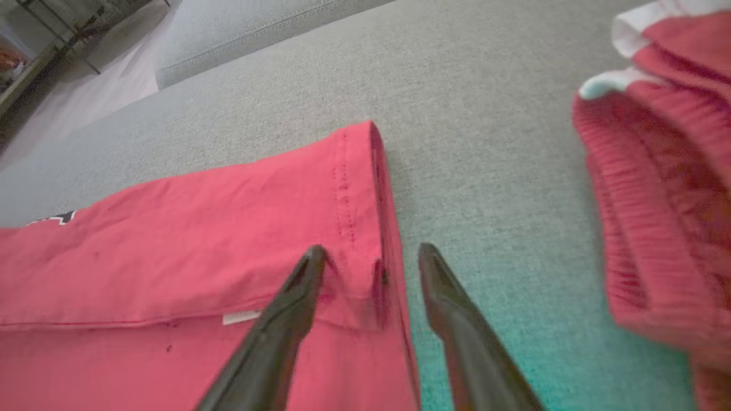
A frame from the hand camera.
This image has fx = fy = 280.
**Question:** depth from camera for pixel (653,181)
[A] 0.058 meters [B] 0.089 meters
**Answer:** [B] 0.089 meters

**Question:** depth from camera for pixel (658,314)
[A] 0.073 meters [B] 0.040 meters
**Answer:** [A] 0.073 meters

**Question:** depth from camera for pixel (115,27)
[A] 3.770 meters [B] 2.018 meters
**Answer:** [B] 2.018 meters

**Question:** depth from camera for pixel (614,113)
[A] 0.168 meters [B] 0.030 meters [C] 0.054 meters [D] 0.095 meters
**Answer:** [D] 0.095 meters

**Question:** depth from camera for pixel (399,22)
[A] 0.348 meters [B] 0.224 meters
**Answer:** [B] 0.224 meters

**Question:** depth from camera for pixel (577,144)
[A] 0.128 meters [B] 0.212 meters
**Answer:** [A] 0.128 meters

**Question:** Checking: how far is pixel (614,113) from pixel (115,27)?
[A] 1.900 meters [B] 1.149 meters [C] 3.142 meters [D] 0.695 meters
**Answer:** [C] 3.142 meters

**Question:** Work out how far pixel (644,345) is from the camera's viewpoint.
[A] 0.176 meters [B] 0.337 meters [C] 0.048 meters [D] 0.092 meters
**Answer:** [D] 0.092 meters

